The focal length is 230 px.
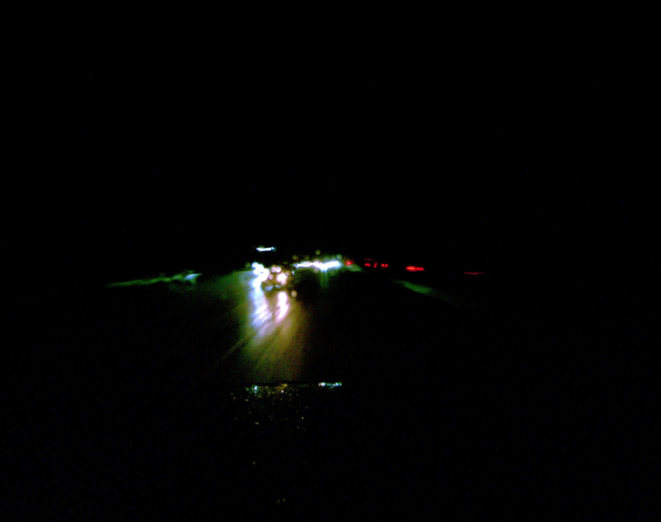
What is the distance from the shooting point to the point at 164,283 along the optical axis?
17.4m

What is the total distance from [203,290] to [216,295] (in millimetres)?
2666

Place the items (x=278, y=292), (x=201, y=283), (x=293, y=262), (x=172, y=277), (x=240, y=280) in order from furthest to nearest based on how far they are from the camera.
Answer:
(x=293, y=262) > (x=240, y=280) > (x=201, y=283) > (x=172, y=277) > (x=278, y=292)

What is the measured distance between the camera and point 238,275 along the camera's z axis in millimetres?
31232

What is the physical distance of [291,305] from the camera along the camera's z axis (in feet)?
29.7

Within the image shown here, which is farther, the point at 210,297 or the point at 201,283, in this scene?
the point at 201,283

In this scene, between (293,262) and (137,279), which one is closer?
(137,279)

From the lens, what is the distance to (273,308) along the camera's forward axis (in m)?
8.67

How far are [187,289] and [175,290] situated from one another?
762 mm

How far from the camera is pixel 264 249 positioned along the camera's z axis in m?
27.2

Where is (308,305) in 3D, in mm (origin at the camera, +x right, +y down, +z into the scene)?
(-901, 1596, 8834)

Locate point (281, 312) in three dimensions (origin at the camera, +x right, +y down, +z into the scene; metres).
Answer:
(-1.68, 1.65, 7.80)

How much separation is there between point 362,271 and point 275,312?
18681mm

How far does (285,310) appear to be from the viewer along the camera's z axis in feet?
27.3

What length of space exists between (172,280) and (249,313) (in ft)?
47.6

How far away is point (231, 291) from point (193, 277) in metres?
9.56

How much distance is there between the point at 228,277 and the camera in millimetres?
28053

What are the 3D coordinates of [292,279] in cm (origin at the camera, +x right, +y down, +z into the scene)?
(-276, 112, 1634)

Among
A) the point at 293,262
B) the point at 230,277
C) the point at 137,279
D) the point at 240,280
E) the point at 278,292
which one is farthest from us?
the point at 293,262

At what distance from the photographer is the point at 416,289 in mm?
8929

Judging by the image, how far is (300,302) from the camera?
9622 millimetres

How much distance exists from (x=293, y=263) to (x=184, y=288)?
21.7m

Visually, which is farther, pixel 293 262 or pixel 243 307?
pixel 293 262
